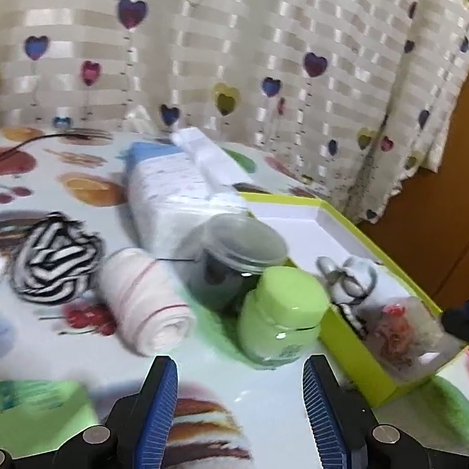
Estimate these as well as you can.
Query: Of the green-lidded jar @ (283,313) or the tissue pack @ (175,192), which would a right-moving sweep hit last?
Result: the green-lidded jar
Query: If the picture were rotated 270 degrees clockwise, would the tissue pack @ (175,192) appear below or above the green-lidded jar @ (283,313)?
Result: below
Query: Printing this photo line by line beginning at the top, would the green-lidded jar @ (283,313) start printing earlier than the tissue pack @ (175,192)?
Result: no
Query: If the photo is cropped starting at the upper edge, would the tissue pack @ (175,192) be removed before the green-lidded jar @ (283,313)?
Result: yes
